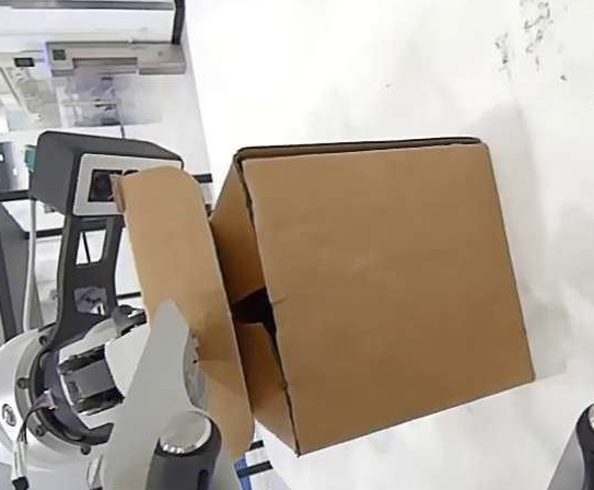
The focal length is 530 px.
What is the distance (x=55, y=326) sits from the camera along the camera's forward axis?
0.983ft

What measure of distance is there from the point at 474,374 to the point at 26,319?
118.7cm

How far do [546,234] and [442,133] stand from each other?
67 millimetres

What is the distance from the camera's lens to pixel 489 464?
0.20 m

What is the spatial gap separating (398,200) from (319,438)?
7.2cm

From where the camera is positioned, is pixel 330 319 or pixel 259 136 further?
pixel 259 136

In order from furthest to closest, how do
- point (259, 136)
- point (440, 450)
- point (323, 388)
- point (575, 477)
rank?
1. point (259, 136)
2. point (440, 450)
3. point (323, 388)
4. point (575, 477)

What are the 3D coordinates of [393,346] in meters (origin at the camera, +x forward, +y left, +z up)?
(0.151, -0.025, -0.030)

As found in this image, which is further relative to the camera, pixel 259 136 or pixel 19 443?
pixel 259 136

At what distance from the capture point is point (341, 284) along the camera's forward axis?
150 mm

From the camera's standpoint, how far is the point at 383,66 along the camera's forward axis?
0.24 meters

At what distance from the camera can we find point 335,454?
42.2 centimetres

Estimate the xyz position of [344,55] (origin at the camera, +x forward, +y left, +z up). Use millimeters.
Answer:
(280, -21, 97)

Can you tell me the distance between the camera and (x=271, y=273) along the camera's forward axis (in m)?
0.15

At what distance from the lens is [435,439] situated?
0.24 metres

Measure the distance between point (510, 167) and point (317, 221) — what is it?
0.213 ft

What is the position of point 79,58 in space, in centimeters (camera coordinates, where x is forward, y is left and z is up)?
(363.0, 134.0, 112.8)

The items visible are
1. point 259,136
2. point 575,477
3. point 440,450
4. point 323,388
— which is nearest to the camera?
point 575,477

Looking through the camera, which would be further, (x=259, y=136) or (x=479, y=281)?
(x=259, y=136)

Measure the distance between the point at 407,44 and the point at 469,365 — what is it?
13.3cm

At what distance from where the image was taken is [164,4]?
11.988ft

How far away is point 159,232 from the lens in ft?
0.51

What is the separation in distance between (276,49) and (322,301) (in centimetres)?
29.0
